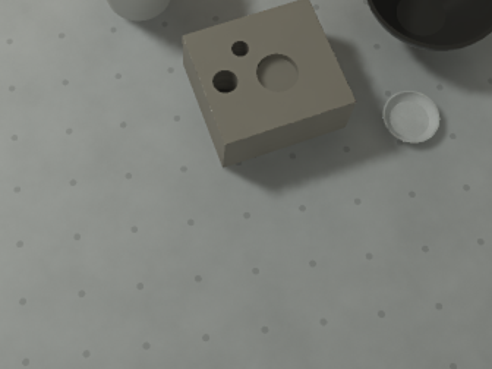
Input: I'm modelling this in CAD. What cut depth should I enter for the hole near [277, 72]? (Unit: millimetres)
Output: About 8 mm.
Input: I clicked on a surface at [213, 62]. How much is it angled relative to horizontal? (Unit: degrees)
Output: About 0°.
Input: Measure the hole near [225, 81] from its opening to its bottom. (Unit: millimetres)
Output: About 39 mm.
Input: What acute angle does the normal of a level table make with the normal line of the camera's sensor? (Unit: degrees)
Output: About 18°.
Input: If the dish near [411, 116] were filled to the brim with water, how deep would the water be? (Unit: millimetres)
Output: About 7 mm.
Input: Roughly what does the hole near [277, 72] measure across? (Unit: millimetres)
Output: About 36 mm.
